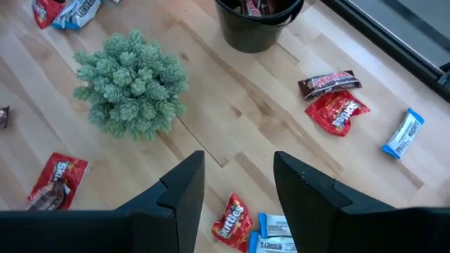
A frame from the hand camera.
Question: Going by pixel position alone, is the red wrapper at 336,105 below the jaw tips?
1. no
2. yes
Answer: 1

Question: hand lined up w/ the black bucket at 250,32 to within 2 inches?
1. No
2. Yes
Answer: 1

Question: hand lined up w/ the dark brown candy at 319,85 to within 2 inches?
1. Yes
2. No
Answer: 2

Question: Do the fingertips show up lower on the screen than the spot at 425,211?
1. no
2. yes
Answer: 1

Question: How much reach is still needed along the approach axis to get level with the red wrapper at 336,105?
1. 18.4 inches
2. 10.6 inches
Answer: 2

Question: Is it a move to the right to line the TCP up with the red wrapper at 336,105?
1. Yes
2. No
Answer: 1

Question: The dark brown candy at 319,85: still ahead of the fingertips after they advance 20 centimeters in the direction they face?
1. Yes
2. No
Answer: 1

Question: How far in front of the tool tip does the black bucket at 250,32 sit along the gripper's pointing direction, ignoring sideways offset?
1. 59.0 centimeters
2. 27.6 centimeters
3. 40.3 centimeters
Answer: 2

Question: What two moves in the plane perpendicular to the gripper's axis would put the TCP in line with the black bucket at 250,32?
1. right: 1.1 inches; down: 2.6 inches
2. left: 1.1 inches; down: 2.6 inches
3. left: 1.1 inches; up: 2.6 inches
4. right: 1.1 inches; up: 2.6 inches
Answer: 4

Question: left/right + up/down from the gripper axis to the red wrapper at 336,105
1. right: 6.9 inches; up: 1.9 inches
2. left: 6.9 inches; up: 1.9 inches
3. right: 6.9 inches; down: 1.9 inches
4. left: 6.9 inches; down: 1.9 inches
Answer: 3

